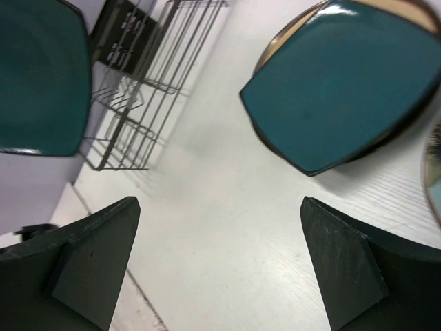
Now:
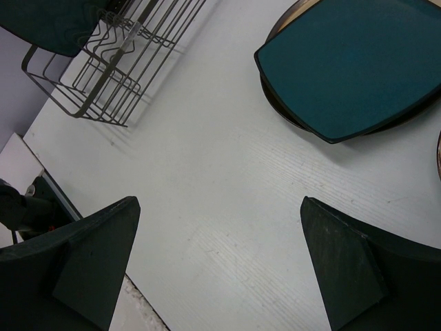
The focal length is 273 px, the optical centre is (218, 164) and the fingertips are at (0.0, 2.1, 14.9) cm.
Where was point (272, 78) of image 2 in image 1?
[257, 115]
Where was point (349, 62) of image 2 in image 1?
[327, 88]
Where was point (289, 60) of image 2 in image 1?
[271, 95]
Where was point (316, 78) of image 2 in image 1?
[297, 109]
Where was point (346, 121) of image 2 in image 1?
[324, 151]
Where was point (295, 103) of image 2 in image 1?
[278, 137]
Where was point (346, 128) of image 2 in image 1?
[324, 158]
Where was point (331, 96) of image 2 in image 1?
[311, 126]
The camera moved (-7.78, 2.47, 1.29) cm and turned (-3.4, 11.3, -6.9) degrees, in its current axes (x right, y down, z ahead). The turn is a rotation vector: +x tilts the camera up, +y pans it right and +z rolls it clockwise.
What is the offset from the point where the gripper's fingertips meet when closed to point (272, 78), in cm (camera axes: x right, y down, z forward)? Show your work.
Same point in image 1: (257, 115)
Lens distortion: small
With the camera's turn undone = (257, 115) rotated by (3.4, -11.3, 6.9) degrees = (210, 101)
Shift in x = 210 - 272 = -62 px
Pixels from centre = 210 - 218 = -8 px
Depth = (focal length · move right - pixels from centre · move ahead) / shift = (273 · (-7.78) - (-8) · 1.29) / (-62) = (-2123.94 - (-10.32)) / (-62) = -2113.62 / (-62) = 34.1 cm
Right of the camera = (x - centre x) · depth / focal length = (272 - 218) · 34.1 / 273 = 6.7 cm
Down from the camera = (y - centre y) · depth / focal length = (78 - 164) · 34.1 / 273 = -10.7 cm
Offset = (right, down, depth) - fingertips = (6.7, -10.7, 34.1) - (0.0, 2.1, 14.9) = (6.7, -12.8, 19.2) cm
If I closed now, would that point be between the fingertips? no
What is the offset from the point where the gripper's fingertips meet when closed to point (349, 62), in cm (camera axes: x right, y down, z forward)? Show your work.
Same point in image 1: (327, 88)
Lens distortion: small
With the camera's turn undone = (327, 88) rotated by (3.4, -11.3, 6.9) degrees = (279, 85)
Shift in x = 279 - 349 = -70 px
Pixels from centre = 279 - 218 = 61 px
Depth = (focal length · move right - pixels from centre · move ahead) / shift = (273 · (-7.78) - 61 · 1.29) / (-70) = (-2123.94 - 78.69) / (-70) = -2202.63 / (-70) = 31.5 cm
Right of the camera ≈ 15.4 cm
Down from the camera ≈ -11.9 cm
Offset = (right, down, depth) - fingertips = (15.4, -11.9, 31.5) - (0.0, 2.1, 14.9) = (15.4, -14.0, 16.6) cm
If I closed now, would that point be between the fingertips? no
